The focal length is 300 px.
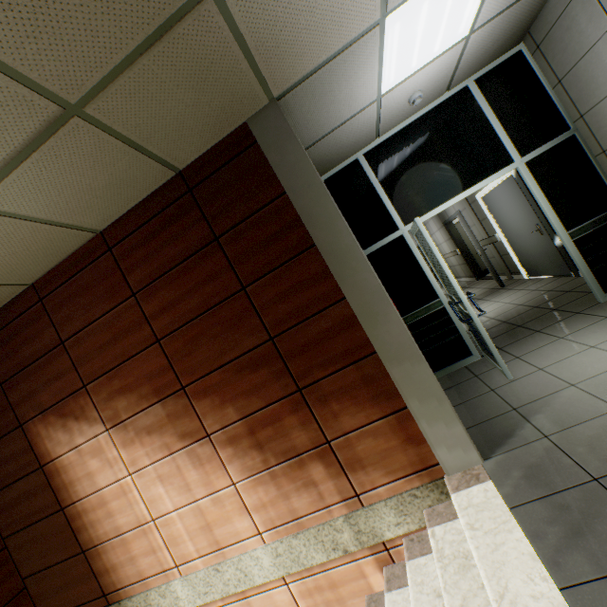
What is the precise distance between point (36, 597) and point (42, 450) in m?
1.75

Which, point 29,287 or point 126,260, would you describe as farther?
point 29,287

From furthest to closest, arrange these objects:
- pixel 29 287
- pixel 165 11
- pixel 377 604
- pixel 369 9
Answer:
pixel 29 287
pixel 377 604
pixel 369 9
pixel 165 11

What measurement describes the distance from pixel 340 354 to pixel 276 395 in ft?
2.21

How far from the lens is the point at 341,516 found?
257 cm

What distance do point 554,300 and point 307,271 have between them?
4.40 m

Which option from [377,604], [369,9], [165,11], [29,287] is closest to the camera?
[165,11]

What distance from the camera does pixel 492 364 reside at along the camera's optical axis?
370cm

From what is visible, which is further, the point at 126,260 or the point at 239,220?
the point at 126,260

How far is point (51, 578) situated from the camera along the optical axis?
3348 millimetres

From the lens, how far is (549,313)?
429 cm

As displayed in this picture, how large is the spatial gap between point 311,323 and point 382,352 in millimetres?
616

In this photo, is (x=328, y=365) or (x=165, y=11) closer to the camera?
(x=165, y=11)

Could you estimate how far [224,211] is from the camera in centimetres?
265

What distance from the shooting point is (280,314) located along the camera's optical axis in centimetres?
260

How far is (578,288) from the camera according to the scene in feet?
15.1

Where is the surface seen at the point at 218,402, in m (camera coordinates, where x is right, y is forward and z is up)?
(-0.78, 2.78, -0.91)

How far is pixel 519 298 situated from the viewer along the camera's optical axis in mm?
5703

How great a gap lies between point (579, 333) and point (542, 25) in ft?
11.4

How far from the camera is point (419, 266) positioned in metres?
4.20

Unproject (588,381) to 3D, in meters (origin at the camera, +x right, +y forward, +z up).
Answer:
(2.38, 2.54, -0.65)

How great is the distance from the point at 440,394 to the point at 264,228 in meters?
1.94

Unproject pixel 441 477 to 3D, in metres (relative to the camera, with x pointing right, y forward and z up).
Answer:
(1.09, 2.39, -1.37)
